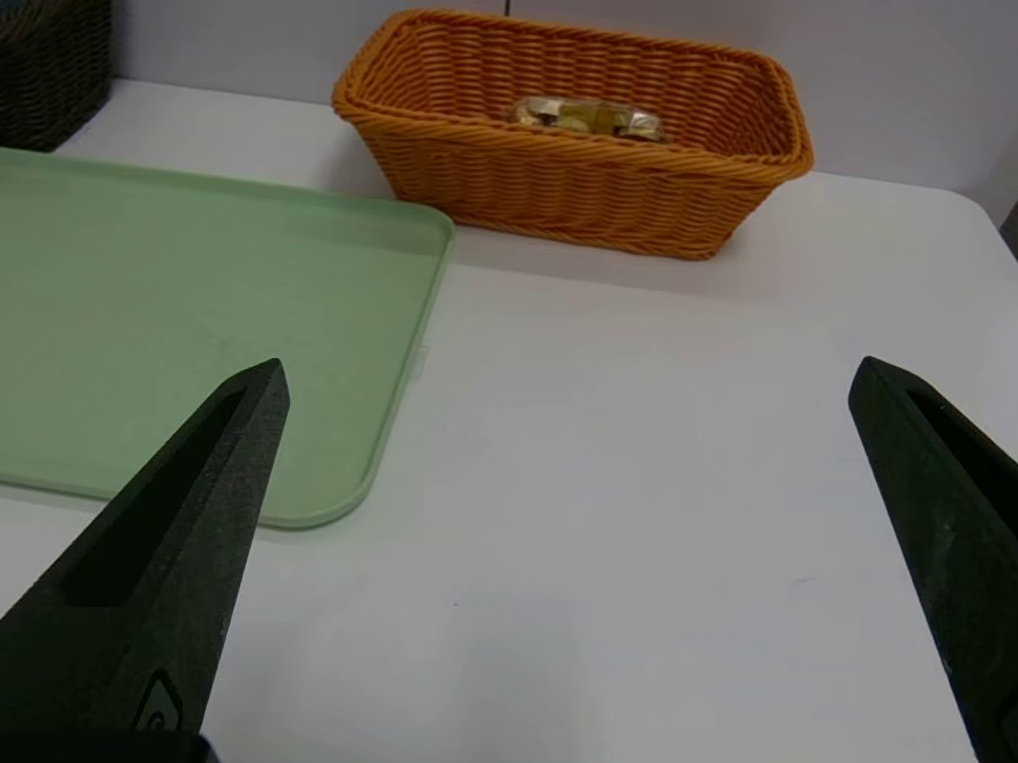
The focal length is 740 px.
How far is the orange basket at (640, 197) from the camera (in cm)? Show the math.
True size ≈ 28.2 cm
Edge pixels: (332, 104), (809, 166)
Size in pixels = √((809 - 332)² + (166 - 104)²) = 481 px
Distance from the camera = focal length × true size / size in pixels = 740 × 28.2 / 481 = 43.4 cm
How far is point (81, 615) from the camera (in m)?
0.070
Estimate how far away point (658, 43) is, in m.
0.544
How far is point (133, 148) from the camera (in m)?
0.548
